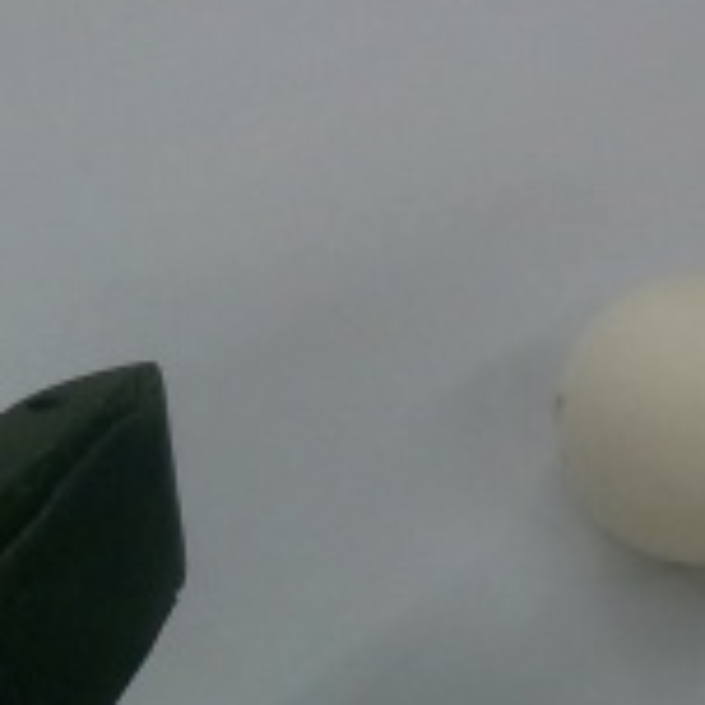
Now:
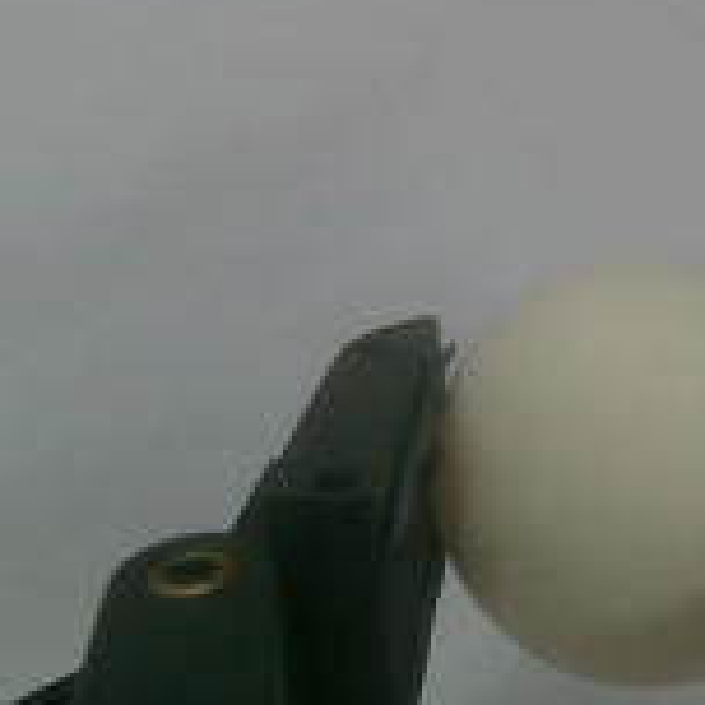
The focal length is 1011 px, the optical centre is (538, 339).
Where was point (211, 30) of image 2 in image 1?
[136, 243]
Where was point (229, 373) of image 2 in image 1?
out of view
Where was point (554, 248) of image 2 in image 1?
[566, 564]
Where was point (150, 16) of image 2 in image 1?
[63, 226]
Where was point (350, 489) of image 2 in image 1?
on the gripper
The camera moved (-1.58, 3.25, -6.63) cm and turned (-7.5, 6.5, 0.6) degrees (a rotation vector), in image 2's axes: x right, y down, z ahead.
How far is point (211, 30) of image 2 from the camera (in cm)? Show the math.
Same point in image 1: (136, 243)
Lens distortion: small
Without the rotation = (136, 243) rotated by (7.5, -6.5, -0.6) degrees = (-16, 103)
Shift in x = -16 - 211 = -227 px
Pixels from centre = -16 - 538 = -554 px
Depth = (focal length * move right - pixels from centre * move ahead) / shift = (1011 * (-1.58) - (-554) * (-6.63)) / (-227) = (-1597.38 - 3673.02) / (-227) = -5270.4 / (-227) = 23.2 cm
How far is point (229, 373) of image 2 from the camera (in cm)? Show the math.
Same point in image 1: out of view, so can't triangulate
Estimated depth ~ 18.3 cm
